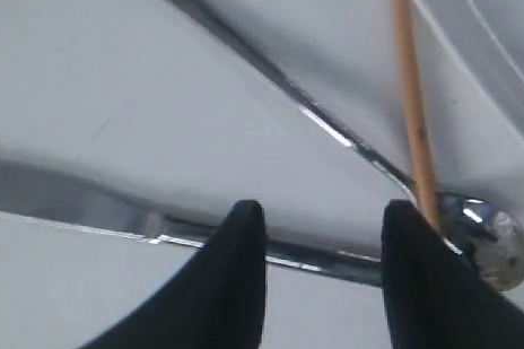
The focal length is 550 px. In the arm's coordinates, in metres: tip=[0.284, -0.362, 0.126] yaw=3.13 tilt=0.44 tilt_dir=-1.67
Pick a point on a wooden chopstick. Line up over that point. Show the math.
Wooden chopstick: pixel (413, 111)
Where the gripper would land: (309, 193)
Error right in the picture ≈ 0.039 m
Error up in the picture ≈ 0.032 m
Picture right, in the arm's axes = (cos(yaw), sin(yaw)) = (cos(3.13), sin(3.13)) = (-1.000, 0.012)
Picture up, in the arm's axes = (-sin(yaw), cos(yaw)) = (-0.012, -1.000)
Move = error right * picture right + error up * picture up = 0.039 * (-1.000, 0.012) + 0.032 * (-0.012, -1.000) = (-0.039, -0.032) m
Target = tip + move = (0.284, -0.362) + (-0.039, -0.032) = (0.245, -0.394) m
Distance to move = sqrt((-0.039)^2 + (-0.032)^2) = 0.050 m
Already lined up (within 0.02 m)? 0.050 >= 0.02, so no
